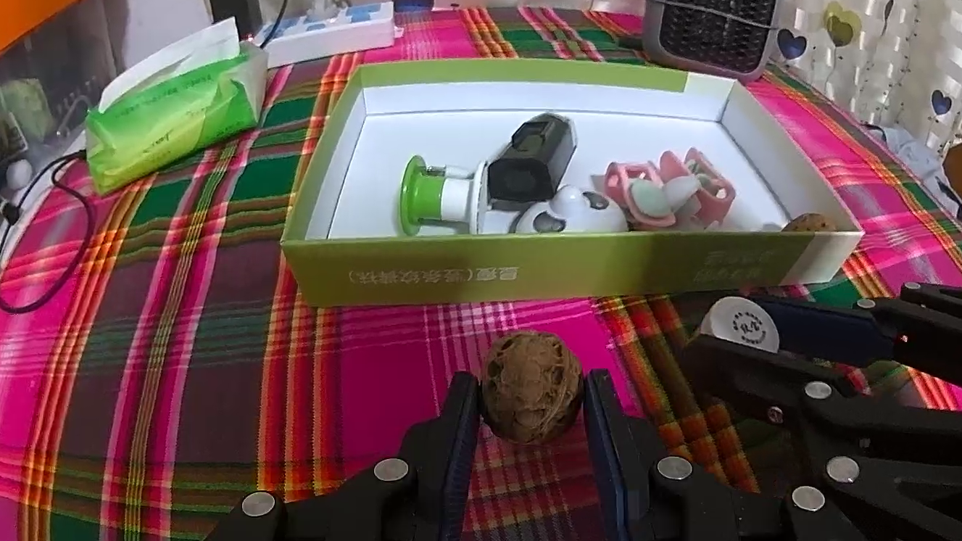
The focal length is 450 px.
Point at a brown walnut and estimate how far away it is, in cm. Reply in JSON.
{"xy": [531, 394], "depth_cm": 10.7}
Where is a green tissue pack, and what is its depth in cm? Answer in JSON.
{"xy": [175, 118], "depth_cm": 20.4}
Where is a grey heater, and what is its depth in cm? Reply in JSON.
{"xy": [712, 13], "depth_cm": 30.4}
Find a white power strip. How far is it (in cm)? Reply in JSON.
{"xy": [335, 31], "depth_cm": 31.9}
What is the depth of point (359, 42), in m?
0.331
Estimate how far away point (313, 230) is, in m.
0.161
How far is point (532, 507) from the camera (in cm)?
11.7
